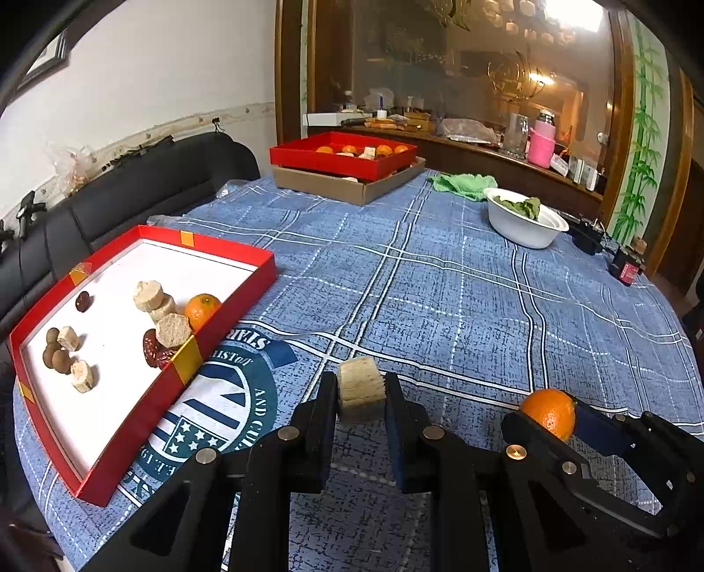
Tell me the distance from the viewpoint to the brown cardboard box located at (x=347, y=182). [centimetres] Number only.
39.2
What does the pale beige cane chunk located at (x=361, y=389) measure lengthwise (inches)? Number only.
1.1
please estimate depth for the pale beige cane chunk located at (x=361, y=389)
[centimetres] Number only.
10.3
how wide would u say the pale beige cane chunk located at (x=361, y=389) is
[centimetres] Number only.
1.9
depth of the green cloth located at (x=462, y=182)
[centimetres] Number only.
48.5
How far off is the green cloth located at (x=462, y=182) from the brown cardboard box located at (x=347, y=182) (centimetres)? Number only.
26.2
